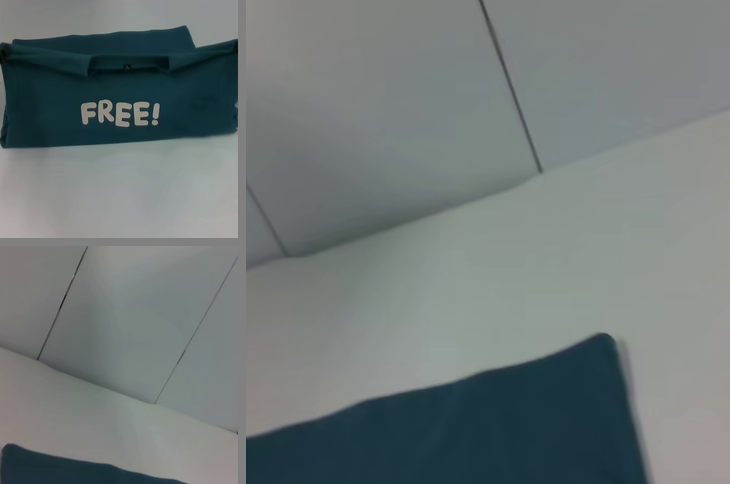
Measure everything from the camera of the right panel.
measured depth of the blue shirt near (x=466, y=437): 47 cm
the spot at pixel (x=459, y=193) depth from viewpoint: 87 cm
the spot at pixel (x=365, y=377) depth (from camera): 59 cm
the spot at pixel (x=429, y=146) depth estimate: 84 cm
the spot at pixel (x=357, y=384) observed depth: 58 cm
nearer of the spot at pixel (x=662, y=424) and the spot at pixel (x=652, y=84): the spot at pixel (x=662, y=424)
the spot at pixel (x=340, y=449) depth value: 51 cm
